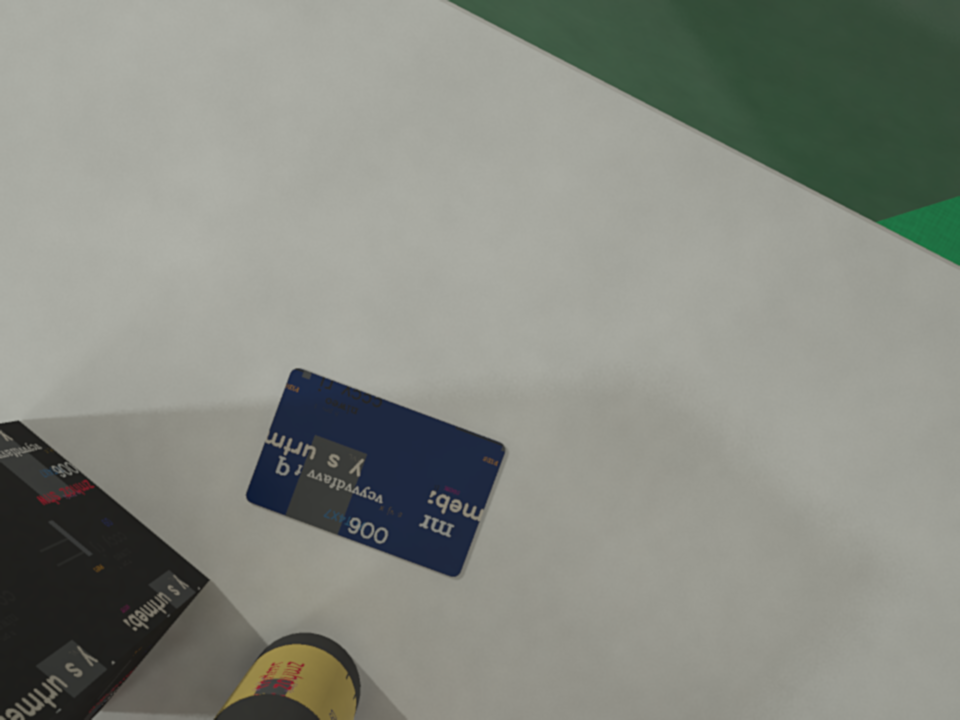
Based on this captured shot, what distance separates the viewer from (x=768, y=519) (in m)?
0.360

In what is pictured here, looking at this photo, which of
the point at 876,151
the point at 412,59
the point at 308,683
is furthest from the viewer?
the point at 876,151

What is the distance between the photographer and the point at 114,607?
291 millimetres

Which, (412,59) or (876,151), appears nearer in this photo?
(412,59)

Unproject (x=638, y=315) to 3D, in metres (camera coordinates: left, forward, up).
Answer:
(-0.059, 0.359, 0.017)

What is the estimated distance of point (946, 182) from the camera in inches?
32.54

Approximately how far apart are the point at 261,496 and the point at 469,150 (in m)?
0.151

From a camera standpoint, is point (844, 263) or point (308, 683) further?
point (844, 263)

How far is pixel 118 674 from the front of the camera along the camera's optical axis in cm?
30.8

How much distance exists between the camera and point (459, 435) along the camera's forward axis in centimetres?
35.9

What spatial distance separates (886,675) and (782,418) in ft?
0.344

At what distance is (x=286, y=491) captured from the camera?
1.179ft

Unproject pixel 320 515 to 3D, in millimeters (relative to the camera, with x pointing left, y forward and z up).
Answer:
(60, 359, -58)

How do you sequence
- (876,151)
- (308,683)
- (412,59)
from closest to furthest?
1. (308,683)
2. (412,59)
3. (876,151)

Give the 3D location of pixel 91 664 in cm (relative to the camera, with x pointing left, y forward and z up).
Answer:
(10.4, 25.7, -8.2)

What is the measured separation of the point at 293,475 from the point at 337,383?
0.038 meters

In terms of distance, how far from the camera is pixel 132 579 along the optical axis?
31.5 cm

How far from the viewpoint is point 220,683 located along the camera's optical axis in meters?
0.361

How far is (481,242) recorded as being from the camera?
359 mm

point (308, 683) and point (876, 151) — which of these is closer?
point (308, 683)

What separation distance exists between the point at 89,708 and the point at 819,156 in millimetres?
817

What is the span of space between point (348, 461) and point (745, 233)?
17.2 cm

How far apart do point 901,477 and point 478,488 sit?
15.9cm
